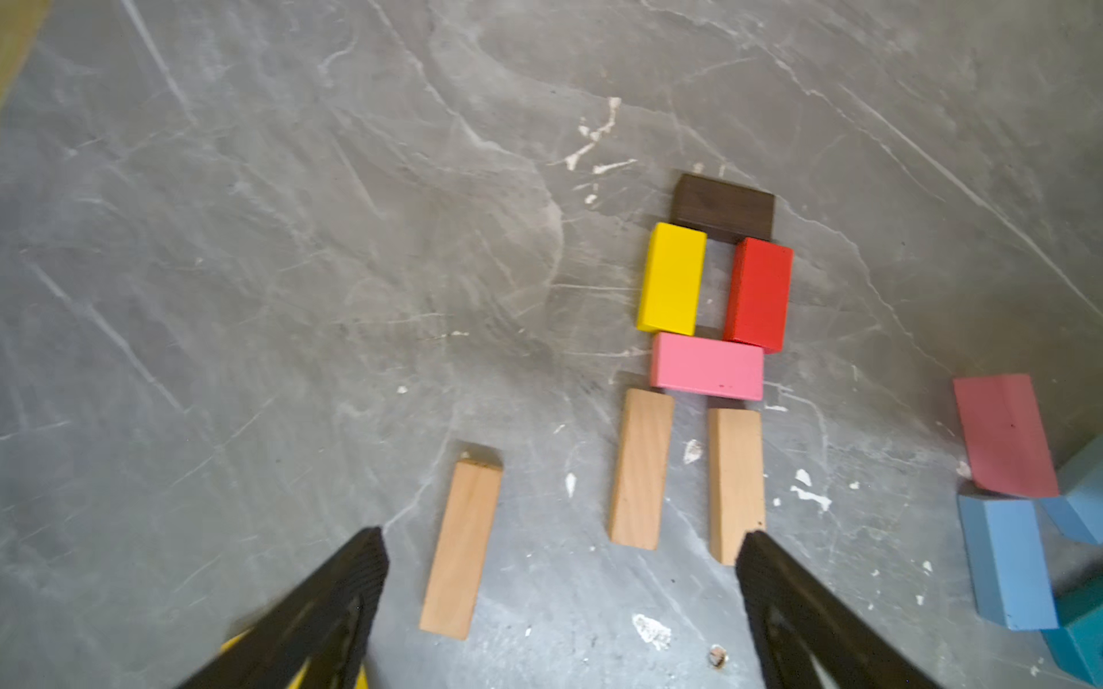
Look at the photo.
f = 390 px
* **point-to-point distance the rose block at pixel 1006,435–the loose tan block at pixel 462,545:** 29.8 cm
* **gripper opening for the yellow block at pixel 671,278:** 3.4 cm
* **longest extent of the yellow block at pixel 671,278:** 6.1 cm
* **the pink block at pixel 706,365 aperture needed:** 3.0 cm
* **the dark brown block at pixel 722,208 width:** 3.5 cm
* **d(the pink block at pixel 706,365, the red block at pixel 758,292):** 5.3 cm
* **closer: the yellow block at pixel 671,278 or the loose tan block at pixel 462,545:** the loose tan block
